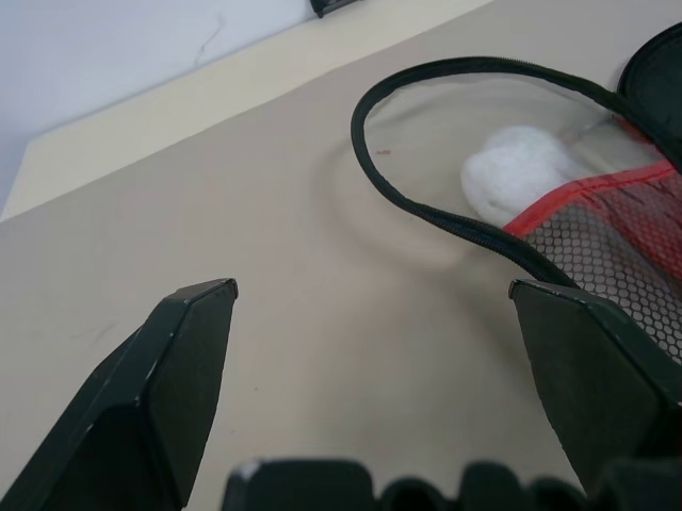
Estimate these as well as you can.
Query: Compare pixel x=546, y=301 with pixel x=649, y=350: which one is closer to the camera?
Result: Pixel x=649, y=350.
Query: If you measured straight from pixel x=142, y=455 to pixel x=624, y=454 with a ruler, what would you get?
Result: 0.073 m.
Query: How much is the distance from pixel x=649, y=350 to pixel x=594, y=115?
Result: 0.280 m.
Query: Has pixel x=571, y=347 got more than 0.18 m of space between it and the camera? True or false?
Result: False.
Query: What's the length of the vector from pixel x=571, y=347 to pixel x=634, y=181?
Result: 0.177 m.
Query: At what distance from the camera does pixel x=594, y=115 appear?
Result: 0.288 m.
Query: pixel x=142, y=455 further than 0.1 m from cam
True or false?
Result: False.
